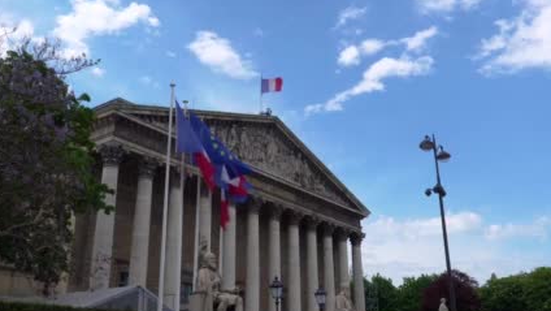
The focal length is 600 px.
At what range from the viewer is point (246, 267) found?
43.3m

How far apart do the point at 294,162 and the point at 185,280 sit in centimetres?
1429

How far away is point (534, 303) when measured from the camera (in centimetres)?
6901

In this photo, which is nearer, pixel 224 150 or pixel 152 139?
pixel 224 150

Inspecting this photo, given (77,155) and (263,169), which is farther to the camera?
(263,169)

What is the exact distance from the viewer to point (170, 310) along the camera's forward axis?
28363 millimetres

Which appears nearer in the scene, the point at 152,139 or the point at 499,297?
the point at 152,139

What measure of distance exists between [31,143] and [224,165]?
778 centimetres

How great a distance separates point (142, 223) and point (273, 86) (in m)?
16.4

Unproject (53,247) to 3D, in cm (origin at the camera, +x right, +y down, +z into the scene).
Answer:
(-735, 306, 1983)

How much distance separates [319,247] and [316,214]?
18.0ft

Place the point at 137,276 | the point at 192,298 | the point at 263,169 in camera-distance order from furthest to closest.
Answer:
1. the point at 263,169
2. the point at 137,276
3. the point at 192,298

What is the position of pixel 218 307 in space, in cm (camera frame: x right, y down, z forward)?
(-171, 459, 1827)

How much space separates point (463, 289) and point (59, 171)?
62.8 m

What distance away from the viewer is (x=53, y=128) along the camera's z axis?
1821 cm

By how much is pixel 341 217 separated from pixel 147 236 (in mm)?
23665

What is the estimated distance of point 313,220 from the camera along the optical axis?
1912 inches

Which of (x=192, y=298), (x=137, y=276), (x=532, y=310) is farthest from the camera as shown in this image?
(x=532, y=310)

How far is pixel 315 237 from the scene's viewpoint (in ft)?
160

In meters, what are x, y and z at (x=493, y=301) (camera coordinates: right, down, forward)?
(25.54, 17.07, 71.63)

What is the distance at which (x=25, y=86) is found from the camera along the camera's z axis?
1743cm

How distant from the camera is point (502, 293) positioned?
71.2m

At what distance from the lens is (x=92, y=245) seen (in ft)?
110
